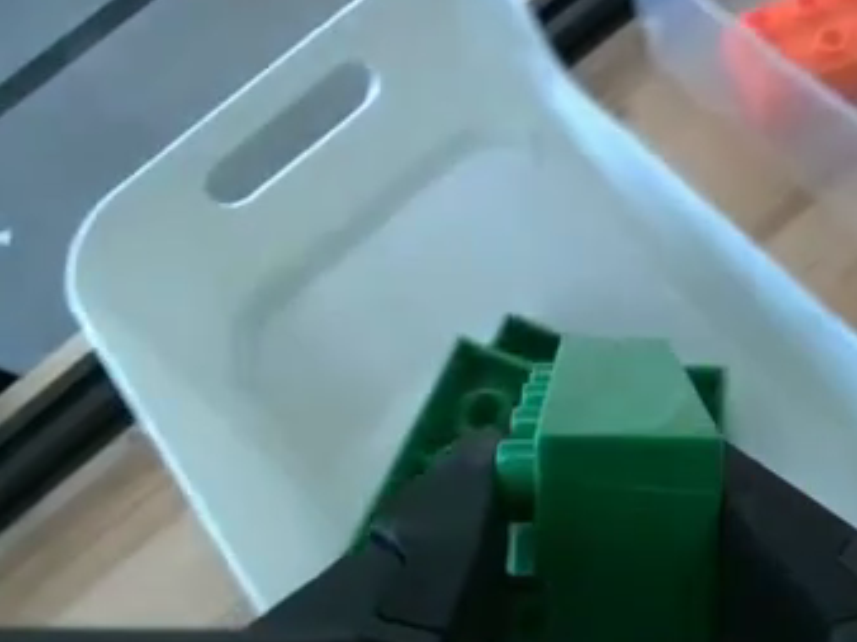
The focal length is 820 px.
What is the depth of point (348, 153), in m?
0.255
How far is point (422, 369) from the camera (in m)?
0.264
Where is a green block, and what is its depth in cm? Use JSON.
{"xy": [609, 458], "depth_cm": 7.9}
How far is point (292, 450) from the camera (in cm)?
26.2
